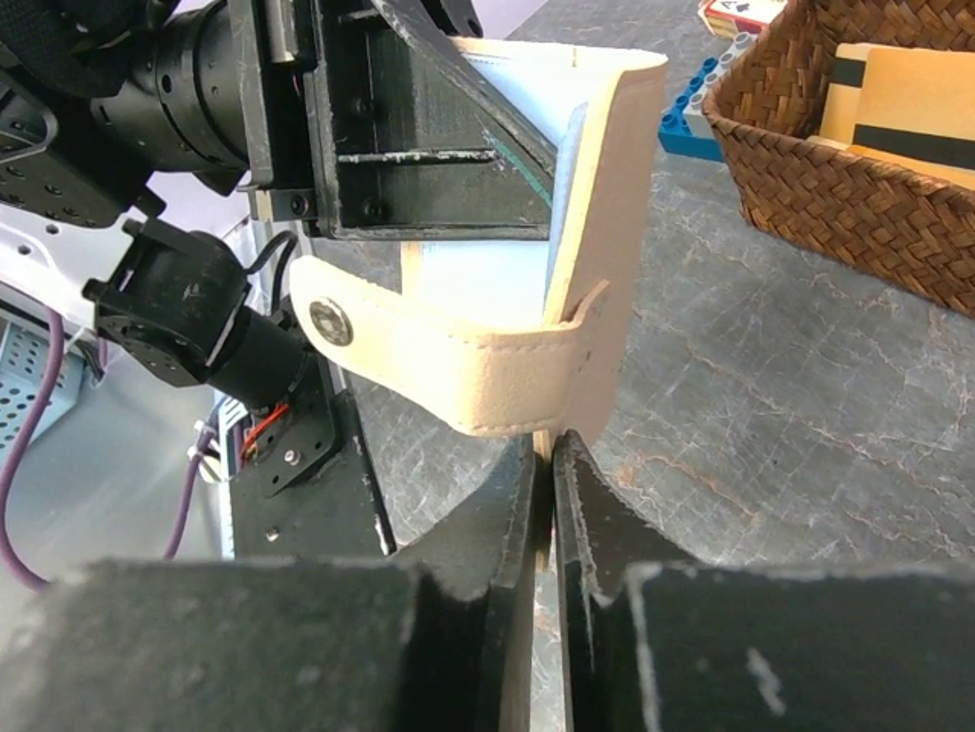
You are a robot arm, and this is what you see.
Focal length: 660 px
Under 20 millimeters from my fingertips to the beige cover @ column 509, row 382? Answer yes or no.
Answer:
no
